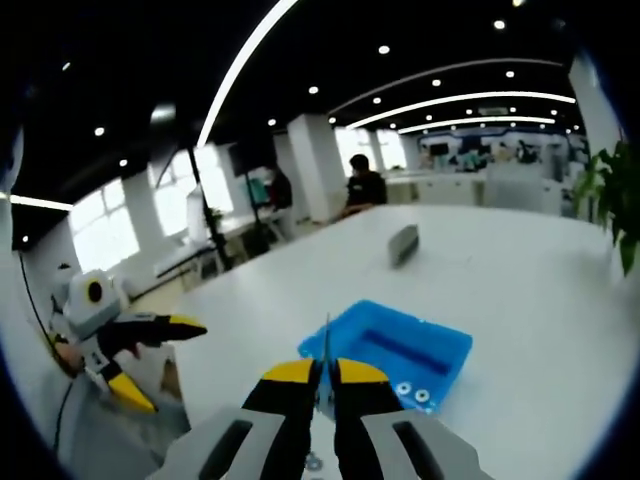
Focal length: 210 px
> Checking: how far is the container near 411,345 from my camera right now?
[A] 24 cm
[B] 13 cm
A
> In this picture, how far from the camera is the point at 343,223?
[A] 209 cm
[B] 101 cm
B
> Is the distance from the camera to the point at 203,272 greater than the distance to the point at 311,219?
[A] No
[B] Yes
A
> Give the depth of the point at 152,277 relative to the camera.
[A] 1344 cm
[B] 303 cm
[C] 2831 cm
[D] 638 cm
B
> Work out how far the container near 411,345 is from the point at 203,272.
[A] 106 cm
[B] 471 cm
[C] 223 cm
C
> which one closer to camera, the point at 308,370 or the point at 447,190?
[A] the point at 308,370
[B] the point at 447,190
A
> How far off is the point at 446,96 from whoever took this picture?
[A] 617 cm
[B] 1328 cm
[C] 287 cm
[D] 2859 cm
C
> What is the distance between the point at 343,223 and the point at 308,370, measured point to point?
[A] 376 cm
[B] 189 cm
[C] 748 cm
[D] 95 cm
D
